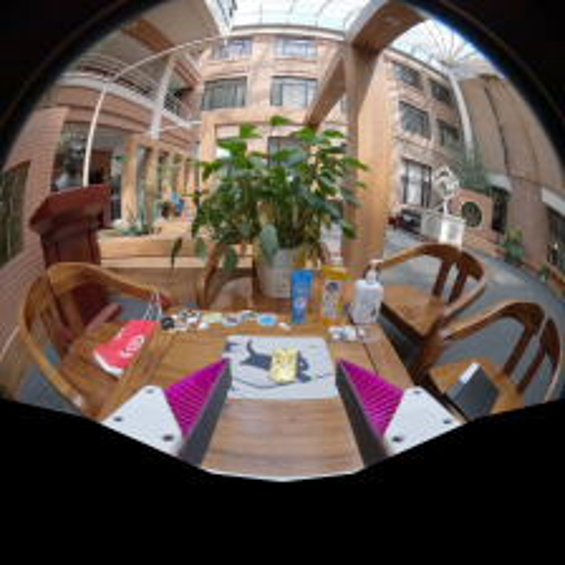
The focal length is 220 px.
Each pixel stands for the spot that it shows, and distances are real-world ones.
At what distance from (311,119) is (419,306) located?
410.7 centimetres

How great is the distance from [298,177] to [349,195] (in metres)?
0.24

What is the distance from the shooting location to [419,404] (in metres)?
0.08

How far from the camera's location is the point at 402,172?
600.7 cm

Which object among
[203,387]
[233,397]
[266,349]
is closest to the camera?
[203,387]

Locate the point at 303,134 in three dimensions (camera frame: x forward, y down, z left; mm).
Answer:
(818, -650, -93)

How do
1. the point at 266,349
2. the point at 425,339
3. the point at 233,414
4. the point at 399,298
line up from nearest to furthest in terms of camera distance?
the point at 233,414 < the point at 266,349 < the point at 425,339 < the point at 399,298

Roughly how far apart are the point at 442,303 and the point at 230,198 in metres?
1.40

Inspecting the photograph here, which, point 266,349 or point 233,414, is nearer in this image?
point 233,414

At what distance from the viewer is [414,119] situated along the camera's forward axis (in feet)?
16.36

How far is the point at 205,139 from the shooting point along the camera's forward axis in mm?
3956

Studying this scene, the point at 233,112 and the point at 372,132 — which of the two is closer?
the point at 372,132

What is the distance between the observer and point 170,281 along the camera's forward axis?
168.5 centimetres

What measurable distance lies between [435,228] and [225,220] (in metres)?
5.79

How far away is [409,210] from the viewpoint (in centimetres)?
606.9

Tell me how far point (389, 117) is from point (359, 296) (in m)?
1.60

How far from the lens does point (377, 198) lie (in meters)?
1.50

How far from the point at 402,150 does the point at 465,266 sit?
7.02m

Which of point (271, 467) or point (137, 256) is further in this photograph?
point (137, 256)

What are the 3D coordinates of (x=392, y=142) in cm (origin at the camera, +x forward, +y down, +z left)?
(130.1, -108.6, -85.2)

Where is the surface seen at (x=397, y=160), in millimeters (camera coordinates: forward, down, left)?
(5837, -4087, -3843)

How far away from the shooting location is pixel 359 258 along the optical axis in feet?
5.51

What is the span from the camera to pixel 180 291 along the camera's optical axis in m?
1.71
